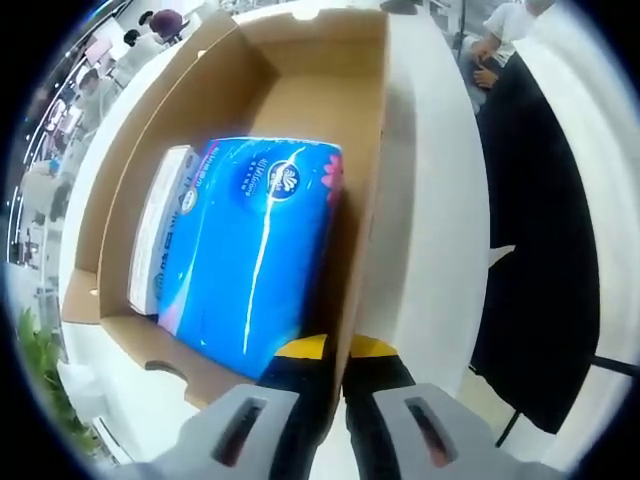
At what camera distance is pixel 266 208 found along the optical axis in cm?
9.6

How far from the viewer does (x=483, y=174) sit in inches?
5.98

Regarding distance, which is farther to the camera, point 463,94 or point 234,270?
point 463,94

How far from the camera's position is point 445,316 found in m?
0.137

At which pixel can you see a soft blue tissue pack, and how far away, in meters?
(250, 250), 0.094 meters

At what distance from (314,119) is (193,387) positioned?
217 millimetres

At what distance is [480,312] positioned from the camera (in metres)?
0.133

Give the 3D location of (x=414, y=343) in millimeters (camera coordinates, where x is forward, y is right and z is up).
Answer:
(136, 61, -74)

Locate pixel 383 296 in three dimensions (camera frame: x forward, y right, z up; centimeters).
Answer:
(14.5, 3.7, -3.8)

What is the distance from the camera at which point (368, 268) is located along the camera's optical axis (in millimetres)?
149

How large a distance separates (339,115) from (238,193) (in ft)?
0.423

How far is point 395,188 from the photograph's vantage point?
0.158 meters

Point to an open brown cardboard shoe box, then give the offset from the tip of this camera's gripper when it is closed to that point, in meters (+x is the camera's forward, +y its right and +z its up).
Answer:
[260,90], offset (0.060, -0.079, 0.224)

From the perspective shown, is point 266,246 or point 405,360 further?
point 405,360

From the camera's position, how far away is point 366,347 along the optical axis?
0.277 feet

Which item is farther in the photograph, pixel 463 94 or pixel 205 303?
pixel 463 94

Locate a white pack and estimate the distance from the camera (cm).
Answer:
[160, 215], 9.9 cm

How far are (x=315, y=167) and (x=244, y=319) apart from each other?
0.269ft

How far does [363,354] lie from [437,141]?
0.183m

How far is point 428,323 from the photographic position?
5.41 inches

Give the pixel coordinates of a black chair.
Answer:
[540,250]
